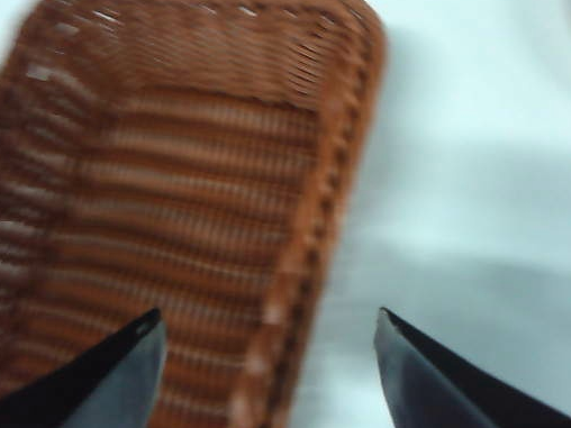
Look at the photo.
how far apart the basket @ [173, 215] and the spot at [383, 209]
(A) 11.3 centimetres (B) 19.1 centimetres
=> A
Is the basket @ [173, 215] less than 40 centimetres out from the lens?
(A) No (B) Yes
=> B
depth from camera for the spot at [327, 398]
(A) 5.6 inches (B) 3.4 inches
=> B
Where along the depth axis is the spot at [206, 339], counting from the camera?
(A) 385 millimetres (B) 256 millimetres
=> B
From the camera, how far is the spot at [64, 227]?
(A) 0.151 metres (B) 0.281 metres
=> B
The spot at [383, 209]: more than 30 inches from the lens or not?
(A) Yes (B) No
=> B
